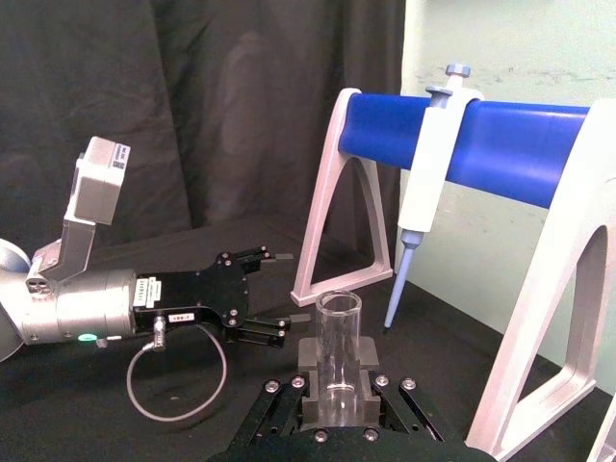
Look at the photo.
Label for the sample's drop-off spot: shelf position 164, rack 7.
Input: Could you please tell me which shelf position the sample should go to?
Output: Shelf position 164.
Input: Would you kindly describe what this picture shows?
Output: A gripper holds a clear tube over a dark surface, with a second robotic arm on the left and a pipette hanging from a blue and white stand on the right.
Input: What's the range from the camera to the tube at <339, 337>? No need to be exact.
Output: 0.14 m.
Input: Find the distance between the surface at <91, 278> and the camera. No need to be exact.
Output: 0.31 m.
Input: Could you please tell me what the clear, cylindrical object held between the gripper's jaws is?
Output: A clear tube, open at the top.
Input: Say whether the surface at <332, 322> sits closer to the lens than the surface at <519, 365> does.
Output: Yes.
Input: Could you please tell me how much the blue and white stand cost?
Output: I'm sorry, but the photo can't show what the stand cost.
